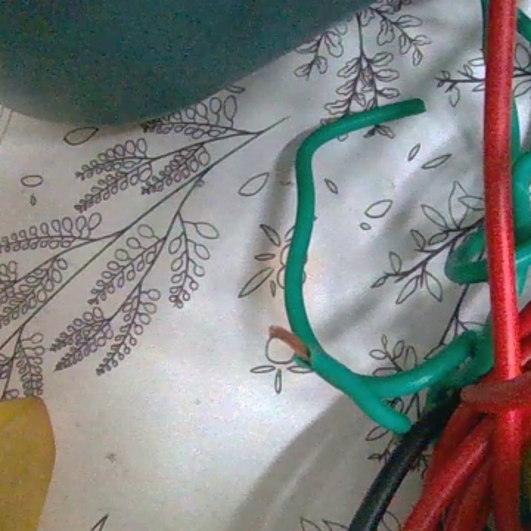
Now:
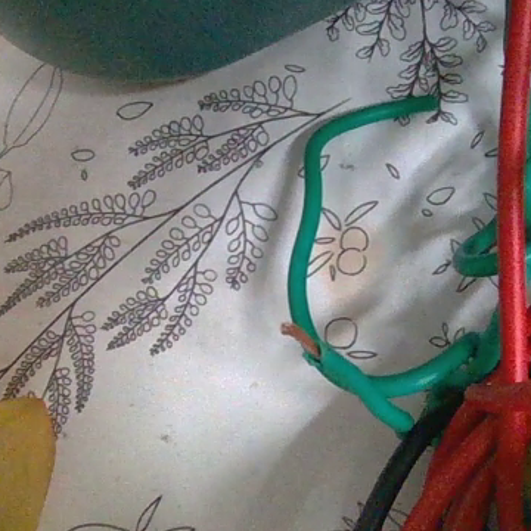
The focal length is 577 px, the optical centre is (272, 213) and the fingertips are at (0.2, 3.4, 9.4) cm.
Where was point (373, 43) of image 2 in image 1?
[311, 61]
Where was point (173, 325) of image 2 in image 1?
[118, 344]
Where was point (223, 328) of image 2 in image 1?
[169, 345]
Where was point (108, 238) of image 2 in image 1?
[56, 261]
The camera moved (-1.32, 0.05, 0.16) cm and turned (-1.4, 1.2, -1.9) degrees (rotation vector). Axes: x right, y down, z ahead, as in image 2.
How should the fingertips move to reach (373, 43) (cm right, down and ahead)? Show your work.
In image 1: (311, 61)
Lens distortion: small
With the camera's turn undone = (311, 61) rotated by (1.4, -1.2, 1.9) degrees = (304, 47)
Shift in x = 304 - 373 = -69 px
Pixels from centre = 304 - 272 = 32 px
Depth = (focal length · move right - pixels from centre · move ahead) / shift = (577 · (-1.32) - 32 · 0.16) / (-69) = (-761.64 - 5.12) / (-69) = -766.76 / (-69) = 11.1 cm
Right of the camera = (x - centre x) · depth / focal length = (373 - 272) · 11.1 / 577 = 1.9 cm
Down from the camera = (y - centre y) · depth / focal length = (43 - 213) · 11.1 / 577 = -3.3 cm
From the fingertips = (right, down, depth) - fingertips = (1.9, -3.3, 11.1) - (0.2, 3.4, 9.4) = (1.7, -6.7, 1.7) cm
Would the fingertips close on that exact spot? no
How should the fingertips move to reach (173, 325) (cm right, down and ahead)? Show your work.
In image 1: (118, 344)
Lens distortion: small
With the camera's turn undone = (118, 344) rotated by (1.4, -1.2, 1.9) degrees = (102, 325)
Shift in x = 102 - 173 = -71 px
Pixels from centre = 102 - 272 = -170 px
Depth = (focal length · move right - pixels from centre · move ahead) / shift = (577 · (-1.32) - (-170) · 0.16) / (-71) = (-761.64 - (-27.2)) / (-71) = -734.44 / (-71) = 10.3 cm
Right of the camera = (x - centre x) · depth / focal length = (173 - 272) · 10.3 / 577 = -1.8 cm
Down from the camera = (y - centre y) · depth / focal length = (325 - 213) · 10.3 / 577 = 2.0 cm
From the fingertips = (right, down, depth) - fingertips = (-1.8, 2.0, 10.3) - (0.2, 3.4, 9.4) = (-2.0, -1.4, 0.9) cm
Would the fingertips close on that exact spot? no
